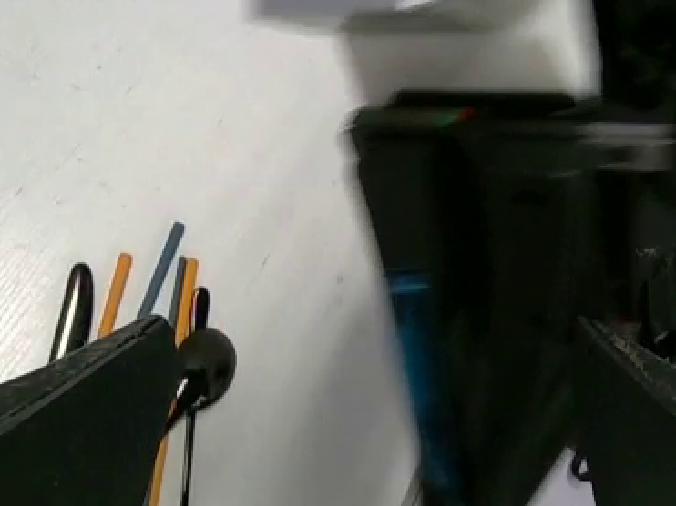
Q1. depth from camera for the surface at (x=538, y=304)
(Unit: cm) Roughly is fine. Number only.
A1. 16

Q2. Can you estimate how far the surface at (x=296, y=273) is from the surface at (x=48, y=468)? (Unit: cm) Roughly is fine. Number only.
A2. 38

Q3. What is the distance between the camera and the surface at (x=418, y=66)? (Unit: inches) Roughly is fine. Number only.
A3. 7

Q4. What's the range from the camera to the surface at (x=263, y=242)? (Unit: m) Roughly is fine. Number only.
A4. 0.47

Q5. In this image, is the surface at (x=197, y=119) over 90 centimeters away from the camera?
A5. nope

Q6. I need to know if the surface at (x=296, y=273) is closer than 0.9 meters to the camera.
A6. yep

